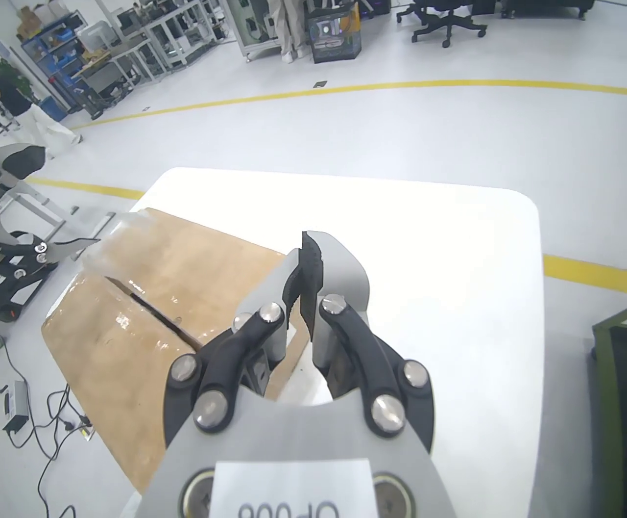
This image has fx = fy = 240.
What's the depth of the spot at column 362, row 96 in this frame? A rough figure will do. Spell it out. one hundred eighty-six centimetres
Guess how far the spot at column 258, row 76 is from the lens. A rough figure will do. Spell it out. two hundred sixty-nine centimetres
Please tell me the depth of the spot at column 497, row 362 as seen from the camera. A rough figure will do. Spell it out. twenty-eight centimetres
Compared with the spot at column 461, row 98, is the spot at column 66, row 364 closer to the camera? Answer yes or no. yes
